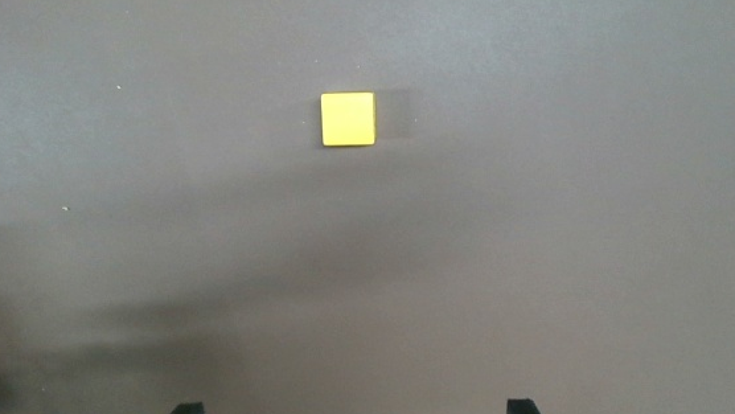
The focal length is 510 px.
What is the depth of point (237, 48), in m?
0.526
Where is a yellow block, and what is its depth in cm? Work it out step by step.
Position in the image: (348, 111)
Edges: (321, 119), (374, 119)
Apparent size = 374 − 321 = 53 px
Physical size ≈ 5.2 cm
Depth = focal length × physical size / apparent size = 510 × 5.2 / 53 = 50.0 cm
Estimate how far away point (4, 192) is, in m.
0.571
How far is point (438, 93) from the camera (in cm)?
53.4
